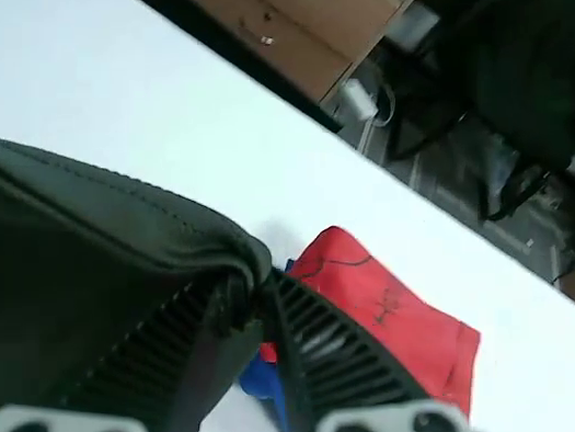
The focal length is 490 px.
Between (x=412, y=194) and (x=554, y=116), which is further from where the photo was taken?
(x=554, y=116)

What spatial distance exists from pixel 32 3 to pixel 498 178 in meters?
2.047

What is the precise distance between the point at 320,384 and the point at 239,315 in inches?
1.74

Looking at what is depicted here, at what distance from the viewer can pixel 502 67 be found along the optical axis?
63.64 inches

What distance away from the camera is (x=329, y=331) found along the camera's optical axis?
0.340 ft

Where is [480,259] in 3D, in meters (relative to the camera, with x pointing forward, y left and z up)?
(0.564, -0.217, -0.049)

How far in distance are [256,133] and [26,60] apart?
0.211m

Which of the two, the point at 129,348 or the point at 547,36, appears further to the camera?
the point at 547,36

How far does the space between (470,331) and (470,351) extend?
0.072ft

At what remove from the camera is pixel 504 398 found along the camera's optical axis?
0.472 metres

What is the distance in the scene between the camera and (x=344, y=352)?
97 millimetres

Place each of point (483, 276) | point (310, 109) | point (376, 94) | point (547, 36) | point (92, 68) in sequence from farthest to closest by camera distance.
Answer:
point (376, 94) > point (547, 36) > point (310, 109) > point (483, 276) > point (92, 68)

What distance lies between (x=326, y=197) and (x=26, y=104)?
27.8 cm

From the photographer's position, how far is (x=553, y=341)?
55.1 centimetres

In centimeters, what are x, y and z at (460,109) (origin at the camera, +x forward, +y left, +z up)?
(170.4, -59.4, 36.7)

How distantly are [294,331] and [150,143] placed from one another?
13.93 inches

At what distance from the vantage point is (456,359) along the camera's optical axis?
1.185 ft

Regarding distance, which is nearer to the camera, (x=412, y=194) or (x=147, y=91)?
(x=147, y=91)

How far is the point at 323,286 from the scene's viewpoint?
346 millimetres

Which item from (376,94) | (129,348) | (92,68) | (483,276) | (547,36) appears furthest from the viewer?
(376,94)

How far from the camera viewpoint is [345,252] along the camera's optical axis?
37.2 cm

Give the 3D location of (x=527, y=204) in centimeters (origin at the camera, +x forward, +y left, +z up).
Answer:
(216.0, -103.5, 5.0)

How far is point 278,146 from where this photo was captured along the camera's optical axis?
1.643ft
